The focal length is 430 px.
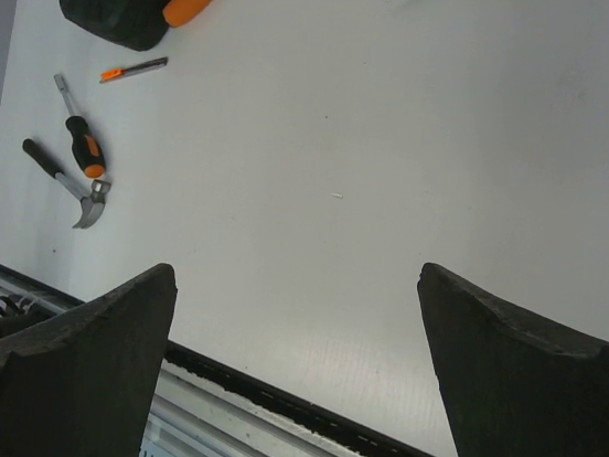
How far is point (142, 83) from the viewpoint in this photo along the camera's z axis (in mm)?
510

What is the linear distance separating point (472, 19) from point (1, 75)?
78.9 centimetres

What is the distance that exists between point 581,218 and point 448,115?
0.377 feet

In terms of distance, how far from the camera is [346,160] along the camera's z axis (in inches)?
14.31

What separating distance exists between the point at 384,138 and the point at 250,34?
187mm

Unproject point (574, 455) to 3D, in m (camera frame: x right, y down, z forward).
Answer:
(0.043, 0.036, 0.069)

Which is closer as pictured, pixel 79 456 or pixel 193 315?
pixel 79 456

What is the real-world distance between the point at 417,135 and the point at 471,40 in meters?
0.078

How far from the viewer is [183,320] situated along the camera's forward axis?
17.83 inches

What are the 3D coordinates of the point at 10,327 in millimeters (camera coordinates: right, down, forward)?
(-366, 123, 531)

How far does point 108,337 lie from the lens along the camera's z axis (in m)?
0.096

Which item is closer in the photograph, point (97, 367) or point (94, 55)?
point (97, 367)

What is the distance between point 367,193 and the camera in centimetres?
35.2

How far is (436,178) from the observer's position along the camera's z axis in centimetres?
32.4

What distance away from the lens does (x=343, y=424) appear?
35.6 cm

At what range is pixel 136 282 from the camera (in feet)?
0.395

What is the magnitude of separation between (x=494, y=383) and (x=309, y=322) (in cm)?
28.7

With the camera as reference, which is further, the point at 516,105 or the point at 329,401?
the point at 329,401

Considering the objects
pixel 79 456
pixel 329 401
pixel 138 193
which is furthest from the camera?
pixel 138 193

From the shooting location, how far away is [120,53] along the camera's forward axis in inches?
21.15

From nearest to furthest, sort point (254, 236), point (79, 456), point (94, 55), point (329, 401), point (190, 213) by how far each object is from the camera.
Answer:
point (79, 456) → point (329, 401) → point (254, 236) → point (190, 213) → point (94, 55)

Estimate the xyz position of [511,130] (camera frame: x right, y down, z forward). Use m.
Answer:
(0.144, -0.068, 0.298)

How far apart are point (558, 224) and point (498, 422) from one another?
0.231 m
